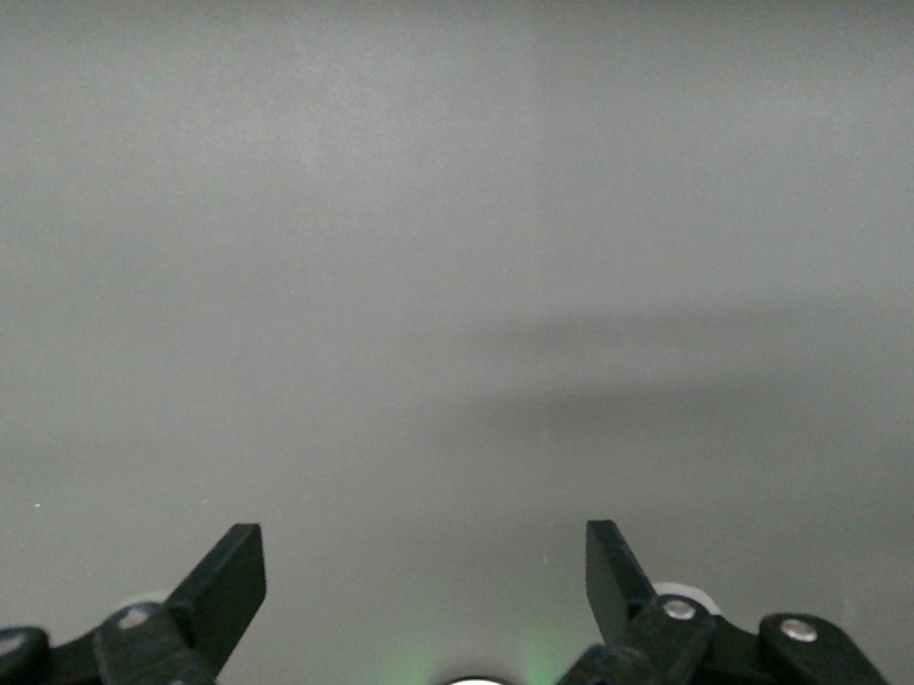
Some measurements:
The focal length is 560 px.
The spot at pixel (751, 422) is 0.0 cm above the table.
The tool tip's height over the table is 40.9 cm.
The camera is 55.2 cm above the table.
